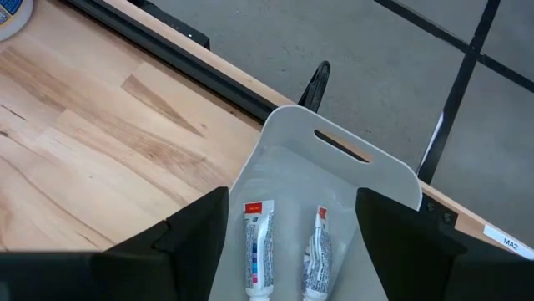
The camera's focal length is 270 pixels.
the white bin seen at [335, 137] camera range: 9.2 inches
